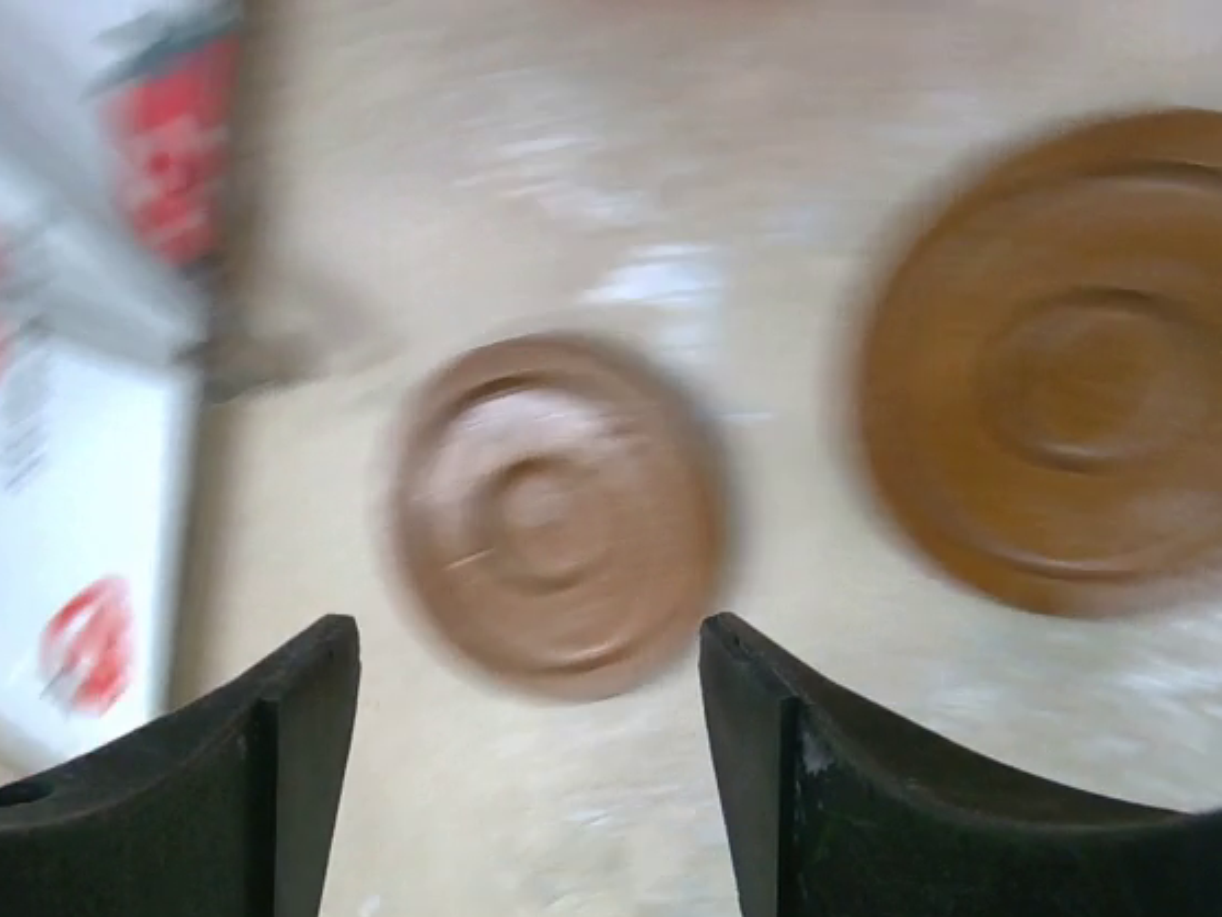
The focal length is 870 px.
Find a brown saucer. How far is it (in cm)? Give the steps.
Location: (556, 492)
Opposite edges: (559, 336), (559, 696)
Apparent span = 696 − 336 = 360 px
Real span ≈ 11.1 cm
Depth = focal length × real span / apparent span = 870 × 11.1 / 360 = 26.8 cm
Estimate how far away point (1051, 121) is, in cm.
18.7
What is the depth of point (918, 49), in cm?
19.5
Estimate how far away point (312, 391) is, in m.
0.288
